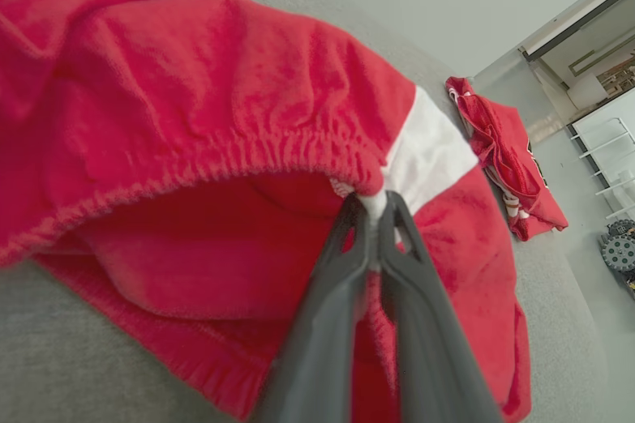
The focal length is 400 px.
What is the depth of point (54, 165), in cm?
8.1
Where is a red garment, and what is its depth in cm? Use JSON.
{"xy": [106, 119], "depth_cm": 8.2}
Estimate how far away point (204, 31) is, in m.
0.091
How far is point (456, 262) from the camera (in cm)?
11.9
